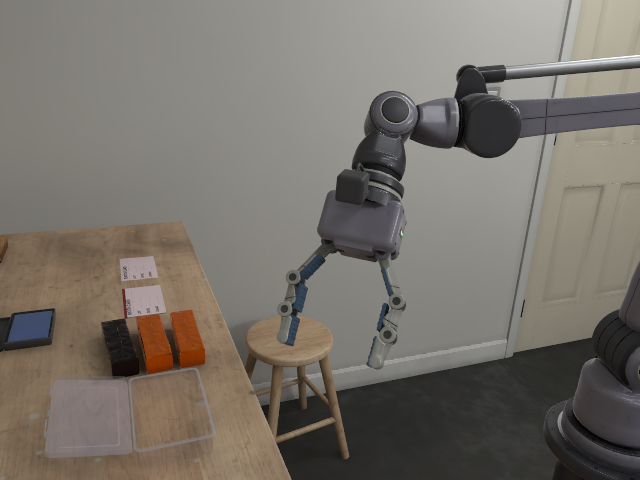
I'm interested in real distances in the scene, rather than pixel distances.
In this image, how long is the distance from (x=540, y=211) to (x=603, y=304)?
2.448 ft

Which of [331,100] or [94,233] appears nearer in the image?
[94,233]

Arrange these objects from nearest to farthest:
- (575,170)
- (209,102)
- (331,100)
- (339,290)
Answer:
(209,102), (331,100), (339,290), (575,170)

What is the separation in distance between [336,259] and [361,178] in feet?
5.362

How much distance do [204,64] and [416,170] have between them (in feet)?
2.838

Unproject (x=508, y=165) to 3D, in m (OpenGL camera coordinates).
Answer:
(0.763, 0.302, -2.216)

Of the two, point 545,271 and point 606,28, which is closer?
point 606,28

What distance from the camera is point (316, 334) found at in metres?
1.844

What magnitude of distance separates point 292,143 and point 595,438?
1.372 metres

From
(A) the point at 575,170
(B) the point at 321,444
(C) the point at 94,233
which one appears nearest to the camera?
(C) the point at 94,233

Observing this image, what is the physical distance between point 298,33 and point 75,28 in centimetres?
65.3

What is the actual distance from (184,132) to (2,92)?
50.2cm

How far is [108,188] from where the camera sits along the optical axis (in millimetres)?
1701

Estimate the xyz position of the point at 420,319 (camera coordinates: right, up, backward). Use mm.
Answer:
(429, -339, -2336)

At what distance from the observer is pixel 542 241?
2.431 metres

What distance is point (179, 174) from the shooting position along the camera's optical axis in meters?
1.763

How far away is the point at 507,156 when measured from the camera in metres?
2.199

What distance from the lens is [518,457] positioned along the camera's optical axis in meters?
1.970

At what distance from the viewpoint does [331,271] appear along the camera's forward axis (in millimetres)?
2094

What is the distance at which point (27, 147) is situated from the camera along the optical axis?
5.192 ft

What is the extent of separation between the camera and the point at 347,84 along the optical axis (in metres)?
1.857

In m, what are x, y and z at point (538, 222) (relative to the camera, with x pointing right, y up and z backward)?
(0.944, 0.076, -2.367)

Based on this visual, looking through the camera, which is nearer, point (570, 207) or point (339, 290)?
point (339, 290)
